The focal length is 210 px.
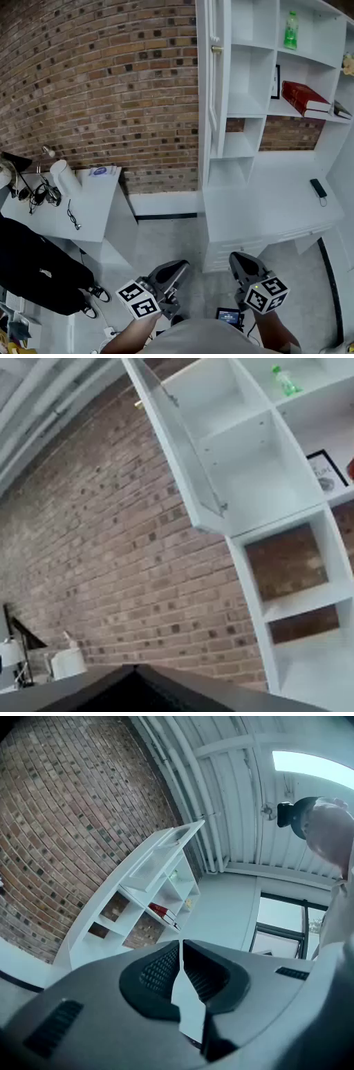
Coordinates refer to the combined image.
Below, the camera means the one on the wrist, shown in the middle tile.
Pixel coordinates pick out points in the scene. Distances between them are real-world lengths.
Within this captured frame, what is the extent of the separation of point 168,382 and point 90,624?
134.2 centimetres

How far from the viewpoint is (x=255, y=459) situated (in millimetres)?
842

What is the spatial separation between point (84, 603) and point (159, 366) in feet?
5.12

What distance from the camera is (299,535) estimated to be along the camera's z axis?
0.83 metres

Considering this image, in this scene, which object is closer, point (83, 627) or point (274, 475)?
point (274, 475)

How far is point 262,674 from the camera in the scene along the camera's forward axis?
2.680 ft

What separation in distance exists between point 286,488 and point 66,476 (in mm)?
1345

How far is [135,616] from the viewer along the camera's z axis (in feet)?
3.54

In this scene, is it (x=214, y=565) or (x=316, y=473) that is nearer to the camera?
(x=316, y=473)

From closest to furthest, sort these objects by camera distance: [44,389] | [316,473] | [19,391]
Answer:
[316,473]
[19,391]
[44,389]

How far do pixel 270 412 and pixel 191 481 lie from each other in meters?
0.42

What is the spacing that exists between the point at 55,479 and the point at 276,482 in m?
1.43

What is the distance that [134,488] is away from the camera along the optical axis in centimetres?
114.5

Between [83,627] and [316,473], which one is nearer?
[316,473]

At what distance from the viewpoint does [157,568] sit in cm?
105.7

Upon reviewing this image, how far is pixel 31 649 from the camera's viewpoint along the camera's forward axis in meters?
1.01

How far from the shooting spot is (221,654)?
89.6 cm

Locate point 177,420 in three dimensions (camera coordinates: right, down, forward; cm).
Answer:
(0.7, -34.0, 61.4)

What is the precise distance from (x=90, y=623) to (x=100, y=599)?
0.19 metres

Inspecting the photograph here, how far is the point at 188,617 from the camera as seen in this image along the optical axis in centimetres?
97.3

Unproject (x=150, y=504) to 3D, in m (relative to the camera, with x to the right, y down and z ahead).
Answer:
(-0.137, -0.156, 1.101)

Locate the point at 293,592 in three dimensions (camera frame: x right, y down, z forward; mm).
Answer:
(476, 218, 813)

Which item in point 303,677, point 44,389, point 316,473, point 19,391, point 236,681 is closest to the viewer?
point 303,677
